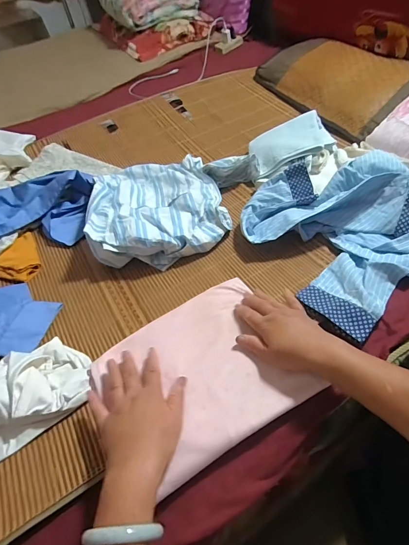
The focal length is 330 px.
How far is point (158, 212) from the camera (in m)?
0.685
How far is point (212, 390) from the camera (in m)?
0.468
